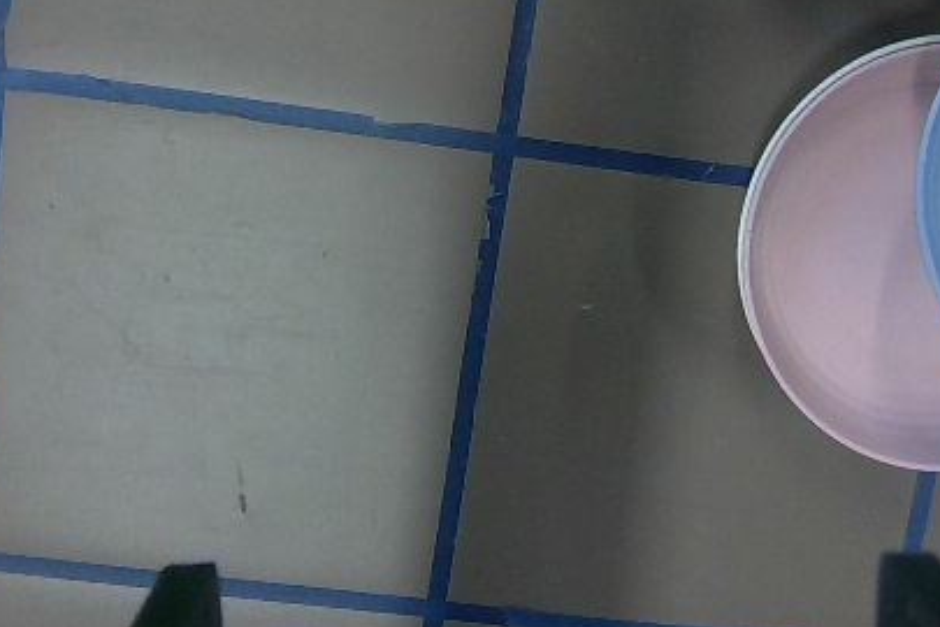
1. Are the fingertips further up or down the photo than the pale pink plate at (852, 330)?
down
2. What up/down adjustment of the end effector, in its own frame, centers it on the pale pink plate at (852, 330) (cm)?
down by 5.1
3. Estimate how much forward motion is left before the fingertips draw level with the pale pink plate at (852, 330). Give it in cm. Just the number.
37.2
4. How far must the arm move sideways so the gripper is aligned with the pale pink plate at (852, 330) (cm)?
right by 18.0
